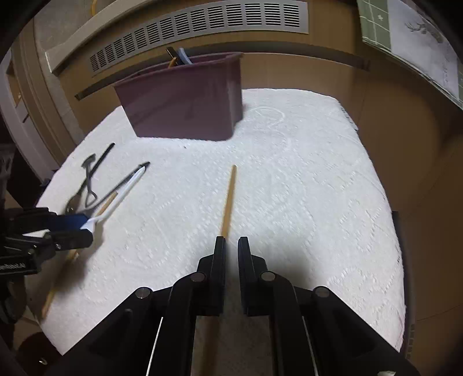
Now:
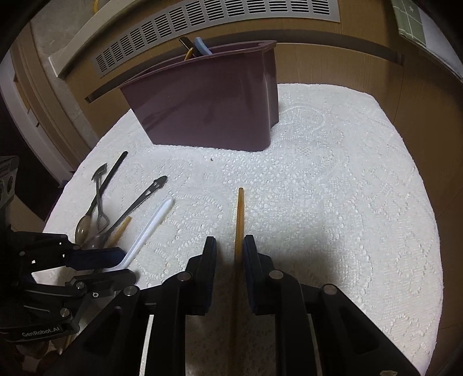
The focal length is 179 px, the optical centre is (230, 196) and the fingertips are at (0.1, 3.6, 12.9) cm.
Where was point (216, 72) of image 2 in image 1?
[194, 78]
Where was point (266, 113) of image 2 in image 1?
[229, 112]
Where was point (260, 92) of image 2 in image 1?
[225, 96]
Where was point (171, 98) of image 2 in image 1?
[155, 98]
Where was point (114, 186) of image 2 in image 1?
[102, 170]
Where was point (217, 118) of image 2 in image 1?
[193, 116]
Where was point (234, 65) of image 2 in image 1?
[205, 74]
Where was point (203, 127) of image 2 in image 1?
[182, 122]
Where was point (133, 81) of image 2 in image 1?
[124, 82]
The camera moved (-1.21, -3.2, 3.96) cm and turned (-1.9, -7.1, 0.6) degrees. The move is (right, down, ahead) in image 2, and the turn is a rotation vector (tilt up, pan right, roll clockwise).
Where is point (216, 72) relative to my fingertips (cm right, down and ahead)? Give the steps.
In image 1: (194, 78)
Lens distortion: too large to triangulate
Estimated depth ≈ 11.8 cm
Right of the camera ≈ -1.1 cm
Down from the camera ≈ -10.0 cm
From the fingertips = (right, down, depth) - fingertips = (-1.1, -10.0, 11.8) - (0.1, 3.6, 12.9) = (-1.2, -13.6, -1.1) cm
Between the fingers? no
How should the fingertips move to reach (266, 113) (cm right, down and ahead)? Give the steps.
In image 1: (229, 112)
Lens distortion: too large to triangulate
Estimated depth ≈ 14.8 cm
Right of the camera ≈ 3.3 cm
Down from the camera ≈ -7.6 cm
From the fingertips = (right, down, depth) - fingertips = (3.3, -7.6, 14.8) - (0.1, 3.6, 12.9) = (3.2, -11.2, 1.9) cm
Between the fingers? no
